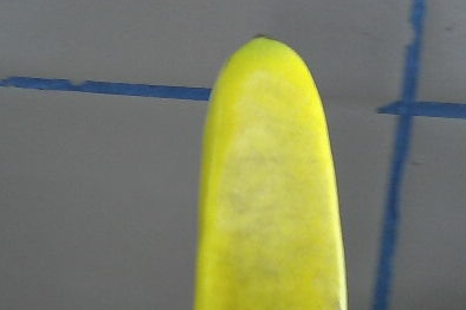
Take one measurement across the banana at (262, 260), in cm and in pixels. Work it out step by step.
Physical span ≈ 3.3 cm
Edge pixels: (198, 260), (343, 260)
Apparent span = 343 − 198 = 145 px
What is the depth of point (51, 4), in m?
0.489
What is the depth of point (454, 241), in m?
0.347
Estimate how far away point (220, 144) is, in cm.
13.7
